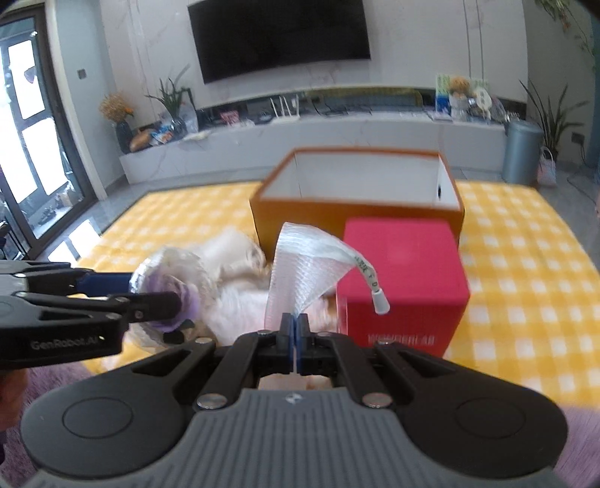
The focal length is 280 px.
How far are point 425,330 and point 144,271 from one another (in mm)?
237

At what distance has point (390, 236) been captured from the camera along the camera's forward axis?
280mm

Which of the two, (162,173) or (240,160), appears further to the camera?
(162,173)

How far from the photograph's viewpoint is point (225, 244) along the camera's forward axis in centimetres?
42.9

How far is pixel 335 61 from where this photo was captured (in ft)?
5.055

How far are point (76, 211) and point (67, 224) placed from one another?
0.157 m

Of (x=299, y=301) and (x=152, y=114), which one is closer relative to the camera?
(x=299, y=301)

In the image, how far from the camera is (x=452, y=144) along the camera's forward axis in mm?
1469

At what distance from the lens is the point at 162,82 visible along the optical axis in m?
1.839

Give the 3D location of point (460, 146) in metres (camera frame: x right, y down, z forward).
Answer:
(1.024, -0.669, 1.455)

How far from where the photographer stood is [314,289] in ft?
0.431

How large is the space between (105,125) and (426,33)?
109.00 inches

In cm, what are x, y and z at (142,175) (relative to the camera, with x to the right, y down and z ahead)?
(-138.4, -70.1, 219.1)

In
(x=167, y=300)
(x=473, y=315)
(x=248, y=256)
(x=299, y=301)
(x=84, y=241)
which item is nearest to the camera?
(x=299, y=301)

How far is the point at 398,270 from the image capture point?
0.792 ft

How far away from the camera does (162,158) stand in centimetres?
204.3

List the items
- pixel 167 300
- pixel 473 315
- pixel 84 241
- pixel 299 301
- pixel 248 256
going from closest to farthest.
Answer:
pixel 299 301 < pixel 167 300 < pixel 473 315 < pixel 248 256 < pixel 84 241

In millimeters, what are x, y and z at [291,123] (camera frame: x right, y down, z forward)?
(-33, -826, 1666)

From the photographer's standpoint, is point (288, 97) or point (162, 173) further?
point (162, 173)

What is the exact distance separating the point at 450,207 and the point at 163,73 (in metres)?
2.424

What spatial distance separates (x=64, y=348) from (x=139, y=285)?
8.2 cm

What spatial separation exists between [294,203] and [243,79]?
73.69 inches

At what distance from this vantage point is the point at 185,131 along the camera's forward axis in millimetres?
1987
